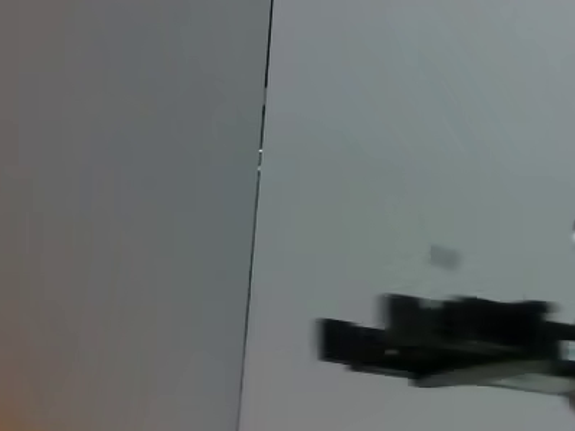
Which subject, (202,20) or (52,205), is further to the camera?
(202,20)

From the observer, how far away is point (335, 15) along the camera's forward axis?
89.2 centimetres

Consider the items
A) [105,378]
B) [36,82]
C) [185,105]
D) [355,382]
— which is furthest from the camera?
[355,382]

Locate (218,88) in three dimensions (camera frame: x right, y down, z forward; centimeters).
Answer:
(-6.4, -11.7, 81.9)

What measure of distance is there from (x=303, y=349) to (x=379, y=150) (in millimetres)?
214

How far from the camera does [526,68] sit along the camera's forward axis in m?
0.822

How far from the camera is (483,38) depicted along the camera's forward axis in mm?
839

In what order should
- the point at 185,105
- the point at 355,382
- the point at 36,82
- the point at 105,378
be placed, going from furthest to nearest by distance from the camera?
the point at 355,382
the point at 185,105
the point at 105,378
the point at 36,82

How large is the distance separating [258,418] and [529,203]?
345 millimetres

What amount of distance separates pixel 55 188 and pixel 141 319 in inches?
6.22

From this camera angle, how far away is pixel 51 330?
610mm

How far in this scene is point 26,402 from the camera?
1.939 feet

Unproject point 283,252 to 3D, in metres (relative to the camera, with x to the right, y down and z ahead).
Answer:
(-0.004, 0.038, 0.894)

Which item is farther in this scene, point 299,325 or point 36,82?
point 299,325

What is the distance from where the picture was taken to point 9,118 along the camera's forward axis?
1.836ft

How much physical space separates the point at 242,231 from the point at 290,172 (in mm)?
78

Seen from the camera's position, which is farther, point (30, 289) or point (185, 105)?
point (185, 105)

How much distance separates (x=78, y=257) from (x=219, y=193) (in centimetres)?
22.1

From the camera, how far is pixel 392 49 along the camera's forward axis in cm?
86.9

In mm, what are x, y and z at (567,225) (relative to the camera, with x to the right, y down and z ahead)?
(257, 9, 800)

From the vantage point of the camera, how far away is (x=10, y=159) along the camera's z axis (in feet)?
1.847

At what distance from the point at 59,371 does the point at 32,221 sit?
111 mm

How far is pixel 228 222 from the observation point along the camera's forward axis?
0.855 metres
